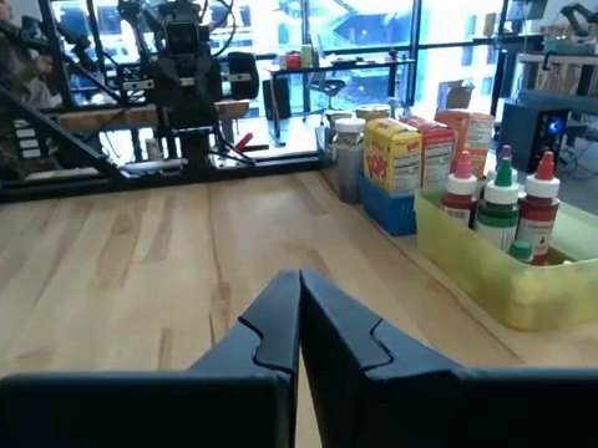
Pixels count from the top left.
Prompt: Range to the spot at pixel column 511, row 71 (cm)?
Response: About 375.7 cm.

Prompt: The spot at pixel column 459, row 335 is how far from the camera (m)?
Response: 0.347 m, roughly.

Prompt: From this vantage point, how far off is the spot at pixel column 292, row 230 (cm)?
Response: The camera is 53.8 cm from the spot at pixel column 292, row 230.

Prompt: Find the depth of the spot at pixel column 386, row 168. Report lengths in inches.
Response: Close to 19.4 in.

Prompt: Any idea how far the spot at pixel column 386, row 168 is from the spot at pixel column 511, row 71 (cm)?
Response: It's about 394.0 cm.

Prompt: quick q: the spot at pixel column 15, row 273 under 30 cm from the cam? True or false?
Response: False

